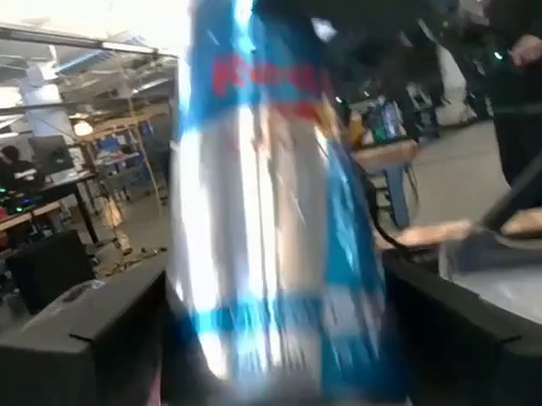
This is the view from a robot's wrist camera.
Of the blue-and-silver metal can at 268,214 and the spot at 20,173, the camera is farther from the spot at 20,173.
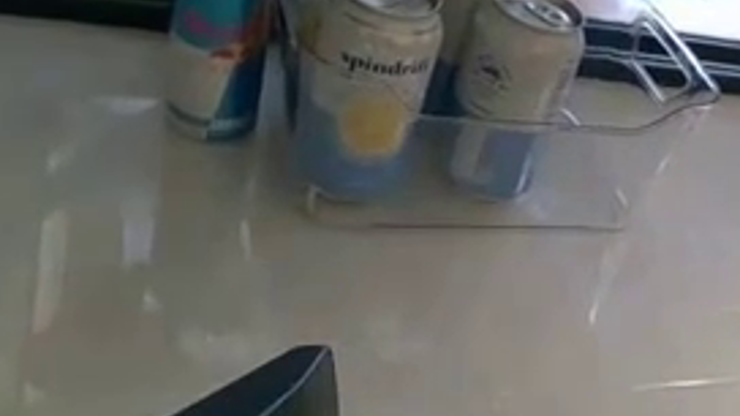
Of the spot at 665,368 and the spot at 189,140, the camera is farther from the spot at 189,140.
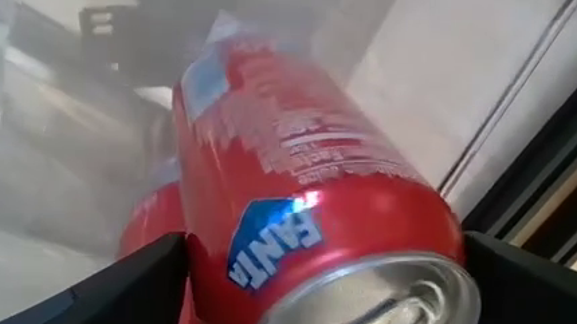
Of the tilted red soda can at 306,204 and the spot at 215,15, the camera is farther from the spot at 215,15.
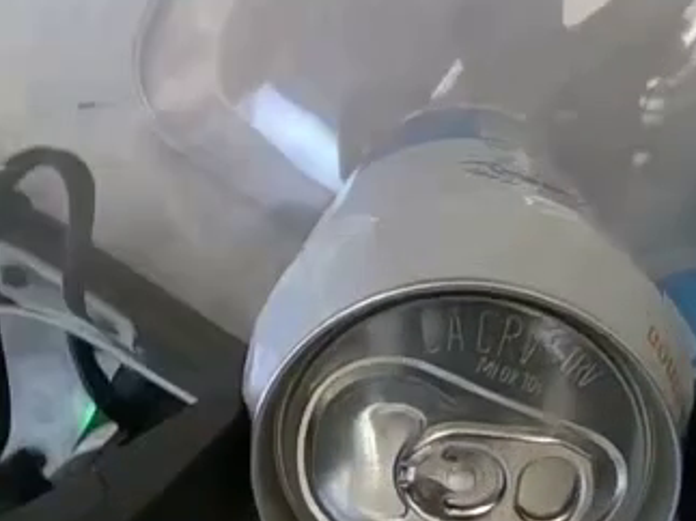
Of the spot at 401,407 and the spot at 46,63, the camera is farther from the spot at 46,63.
